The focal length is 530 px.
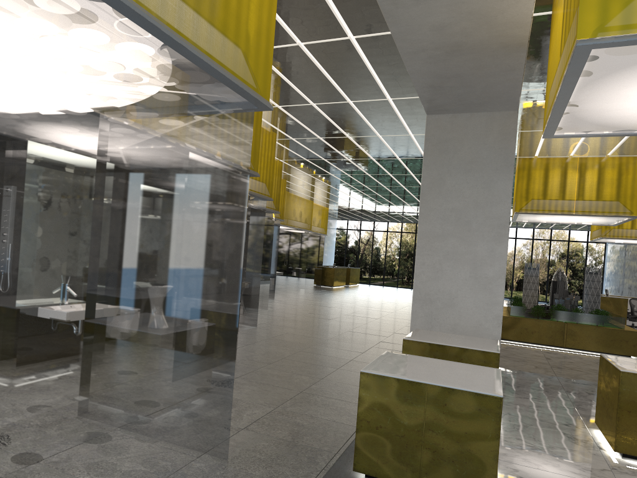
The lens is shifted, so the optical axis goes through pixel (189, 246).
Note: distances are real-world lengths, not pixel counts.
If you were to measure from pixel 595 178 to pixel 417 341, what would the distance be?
12.2 m

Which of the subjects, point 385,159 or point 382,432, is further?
point 385,159

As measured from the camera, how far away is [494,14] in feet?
20.9

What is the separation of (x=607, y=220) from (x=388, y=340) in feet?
27.8

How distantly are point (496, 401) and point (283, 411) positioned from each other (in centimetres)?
333

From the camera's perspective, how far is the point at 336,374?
34.4 feet

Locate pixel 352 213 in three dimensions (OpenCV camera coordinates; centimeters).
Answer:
(1314, -268, 4279)

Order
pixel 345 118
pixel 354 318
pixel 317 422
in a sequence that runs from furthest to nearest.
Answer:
pixel 354 318 > pixel 345 118 > pixel 317 422

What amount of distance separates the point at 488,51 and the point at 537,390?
269 inches

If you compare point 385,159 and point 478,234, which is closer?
point 478,234

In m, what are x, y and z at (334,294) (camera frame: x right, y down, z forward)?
(9.03, 2.93, 33.14)

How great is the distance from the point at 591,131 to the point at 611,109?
1.02 metres

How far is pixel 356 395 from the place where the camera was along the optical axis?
898cm

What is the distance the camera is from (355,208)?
37843mm

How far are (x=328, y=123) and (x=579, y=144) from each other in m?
7.04

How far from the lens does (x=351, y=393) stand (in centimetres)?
908

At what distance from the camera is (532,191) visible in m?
16.6

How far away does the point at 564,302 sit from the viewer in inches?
718

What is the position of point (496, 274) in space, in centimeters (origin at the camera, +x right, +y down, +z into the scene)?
(589, 53, 1019)

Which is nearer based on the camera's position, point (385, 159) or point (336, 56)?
point (336, 56)

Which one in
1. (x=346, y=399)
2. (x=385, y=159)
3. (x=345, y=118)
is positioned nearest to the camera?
(x=346, y=399)

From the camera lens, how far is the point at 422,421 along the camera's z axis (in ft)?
17.1

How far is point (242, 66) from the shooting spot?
5168mm
